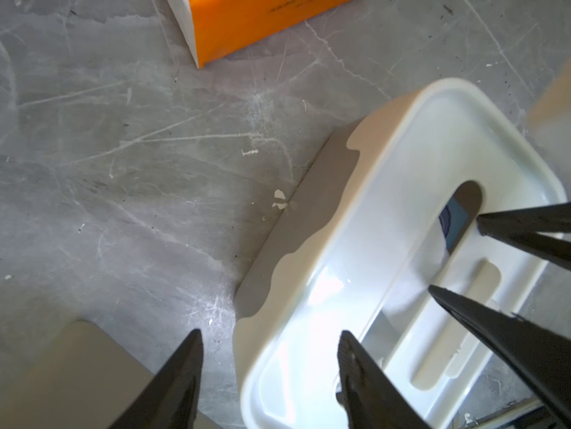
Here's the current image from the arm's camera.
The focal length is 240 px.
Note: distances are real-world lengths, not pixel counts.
The vector from point (390, 21) to point (360, 105) has a length of 6.9 cm.
From the camera's viewpoint, the farther of point (201, 164) and point (494, 395) is point (494, 395).
Point (279, 171) and point (201, 164) sit about 6.1 cm from each other.
The distance from the camera to point (390, 21) is 20.3 cm.
The range from the camera to point (279, 171) is 19.2 cm.
